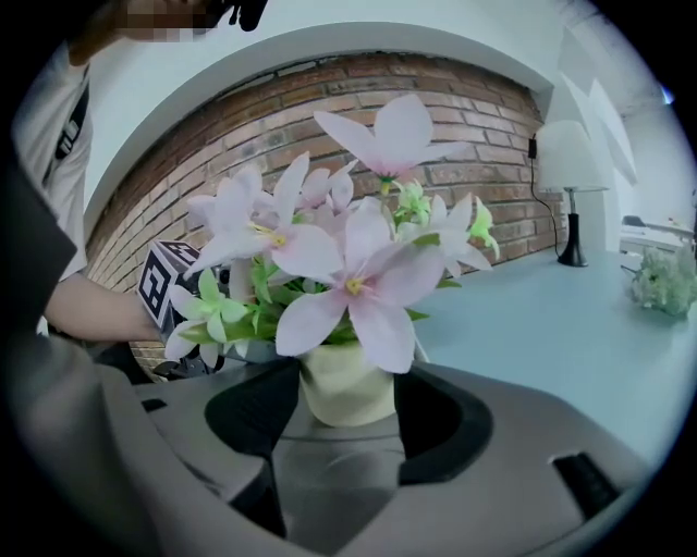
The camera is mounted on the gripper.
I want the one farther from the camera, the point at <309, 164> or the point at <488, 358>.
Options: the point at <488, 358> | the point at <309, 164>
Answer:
the point at <309, 164>
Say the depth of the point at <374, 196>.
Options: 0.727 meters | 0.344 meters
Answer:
0.344 meters
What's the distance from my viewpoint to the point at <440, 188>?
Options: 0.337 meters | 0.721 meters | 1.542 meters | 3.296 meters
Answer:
0.337 meters
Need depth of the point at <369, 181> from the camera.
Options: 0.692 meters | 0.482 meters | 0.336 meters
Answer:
0.336 meters
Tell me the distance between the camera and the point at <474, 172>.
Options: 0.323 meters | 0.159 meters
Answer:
0.323 meters
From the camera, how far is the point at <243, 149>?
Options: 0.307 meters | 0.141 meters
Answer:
0.307 meters
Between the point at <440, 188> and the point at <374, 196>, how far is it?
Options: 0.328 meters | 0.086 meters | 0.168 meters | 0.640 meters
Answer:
0.168 meters
